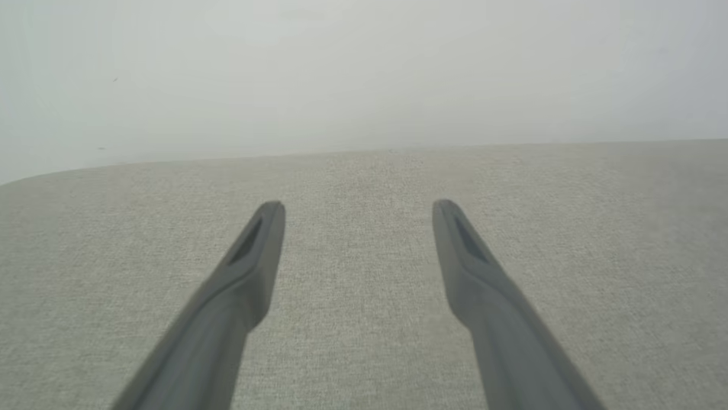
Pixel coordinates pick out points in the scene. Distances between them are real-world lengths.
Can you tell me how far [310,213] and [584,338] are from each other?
21.0 centimetres

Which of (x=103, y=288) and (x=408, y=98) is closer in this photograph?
(x=103, y=288)

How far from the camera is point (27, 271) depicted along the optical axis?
10.67 inches

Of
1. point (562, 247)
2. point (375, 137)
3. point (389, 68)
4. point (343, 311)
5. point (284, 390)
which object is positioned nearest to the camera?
point (284, 390)

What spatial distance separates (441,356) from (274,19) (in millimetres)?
498

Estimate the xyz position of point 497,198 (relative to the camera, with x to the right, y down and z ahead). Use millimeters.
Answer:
(117, -6, 321)

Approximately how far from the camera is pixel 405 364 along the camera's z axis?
0.200 m

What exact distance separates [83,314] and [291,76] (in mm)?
429

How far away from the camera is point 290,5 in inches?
20.02

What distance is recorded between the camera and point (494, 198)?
1.062 feet

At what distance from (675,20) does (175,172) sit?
74.6cm

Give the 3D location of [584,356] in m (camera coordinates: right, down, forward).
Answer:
(0.119, 0.082, 0.198)

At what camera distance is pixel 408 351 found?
0.206 meters

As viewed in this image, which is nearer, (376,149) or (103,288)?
(103,288)

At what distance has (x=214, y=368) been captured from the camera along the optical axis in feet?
0.224

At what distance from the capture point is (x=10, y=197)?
37.7 centimetres

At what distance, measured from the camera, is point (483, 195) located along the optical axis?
32.6cm

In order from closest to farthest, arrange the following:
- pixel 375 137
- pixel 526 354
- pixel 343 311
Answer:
pixel 526 354 < pixel 343 311 < pixel 375 137

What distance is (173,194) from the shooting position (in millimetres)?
354

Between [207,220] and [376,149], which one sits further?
[376,149]

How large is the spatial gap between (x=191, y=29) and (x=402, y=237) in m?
0.458

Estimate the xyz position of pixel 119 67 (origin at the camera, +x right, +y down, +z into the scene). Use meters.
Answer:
(-0.367, -0.206, 0.550)

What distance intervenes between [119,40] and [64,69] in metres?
0.105
